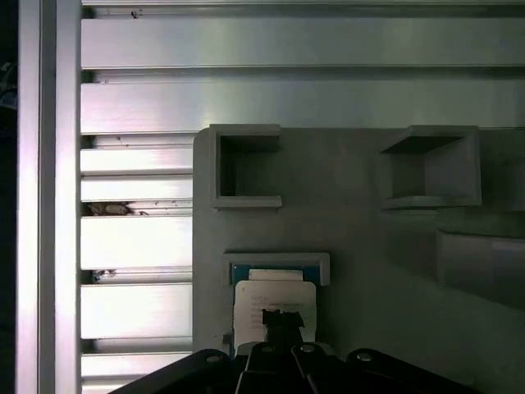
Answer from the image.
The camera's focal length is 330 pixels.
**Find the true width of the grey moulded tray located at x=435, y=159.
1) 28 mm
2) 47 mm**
2

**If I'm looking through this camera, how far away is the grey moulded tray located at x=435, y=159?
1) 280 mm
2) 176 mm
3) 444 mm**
2

